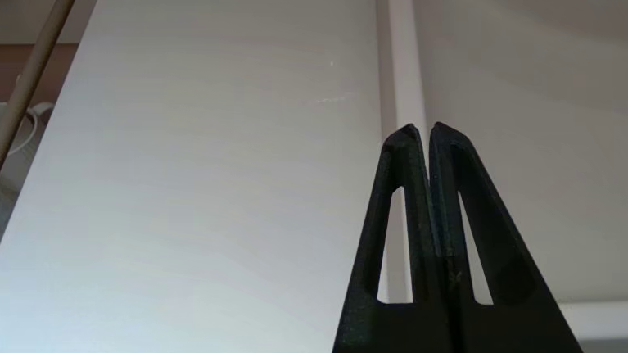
<question>Depth to the counter at (204,151), please.</question>
<answer>Looks like 325 mm.</answer>
<question>What's the camera's distance to point (512,5)?</question>
<answer>It's about 437 mm away.</answer>
<question>Between point (29,276) and point (142,126), what's closest to the camera?</question>
<answer>I'd say point (29,276).</answer>
<question>Which sits closer to the camera, point (617,91) or point (299,326), in this frame?</question>
<answer>Point (299,326), by the look of it.</answer>
<question>Tell me the distance from the viewpoint to point (248,71).</question>
<answer>Roughly 364 mm.</answer>
<question>Report the point-to-point distance between point (617,91) and the counter at (204,151).</question>
<answer>Straight line: 349 mm.</answer>
